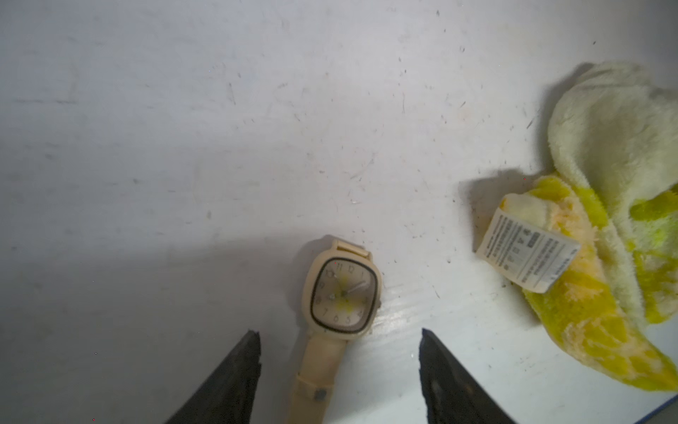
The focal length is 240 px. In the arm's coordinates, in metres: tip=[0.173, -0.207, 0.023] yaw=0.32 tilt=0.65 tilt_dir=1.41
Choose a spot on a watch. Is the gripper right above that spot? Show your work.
Watch: pixel (342, 287)
Going straight down, the gripper lands at: (333, 336)
Error right in the image: about 0.004 m
Error up in the image: about 0.019 m
Image right, in the arm's axes = (cos(yaw), sin(yaw)) = (cos(0.32), sin(0.32)) = (0.949, 0.315)
Image up, in the arm's axes = (-sin(yaw), cos(yaw)) = (-0.315, 0.949)
Move = error right * image right + error up * image up = 0.004 * (0.949, 0.315) + 0.019 * (-0.315, 0.949) = (-0.002, 0.019) m
Target = tip + move = (0.173, -0.207) + (-0.002, 0.019) = (0.171, -0.188) m
Length of the move = sqrt((-0.002)^2 + 0.019^2) = 0.019 m
Lined up (within 0.02 m)? 0.019 < 0.02, so yes
